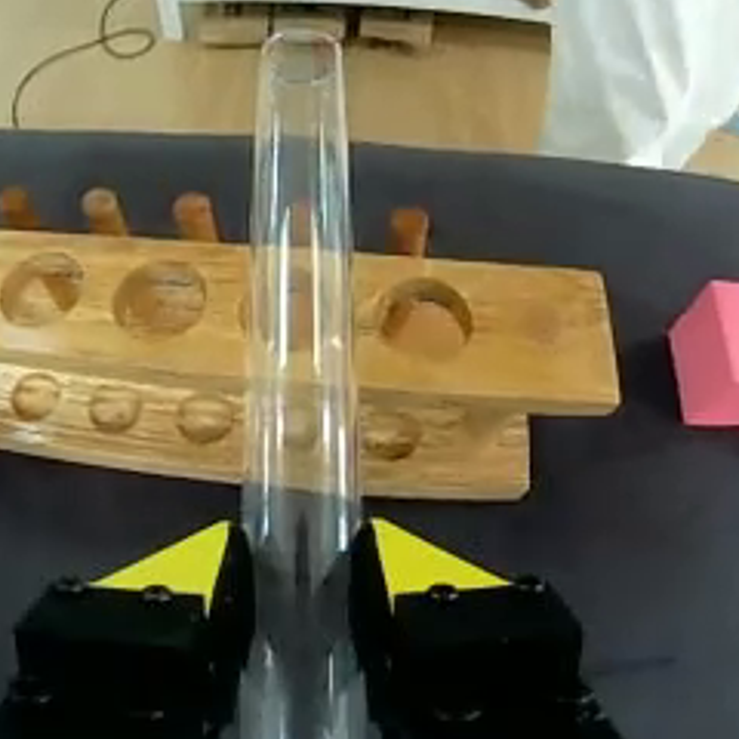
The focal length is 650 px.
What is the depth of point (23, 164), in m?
0.278
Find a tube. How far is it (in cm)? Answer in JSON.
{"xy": [303, 700], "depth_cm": 9.4}
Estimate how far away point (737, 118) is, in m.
1.324
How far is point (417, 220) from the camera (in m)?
0.172
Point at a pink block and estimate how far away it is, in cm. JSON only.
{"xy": [725, 361], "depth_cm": 19.3}
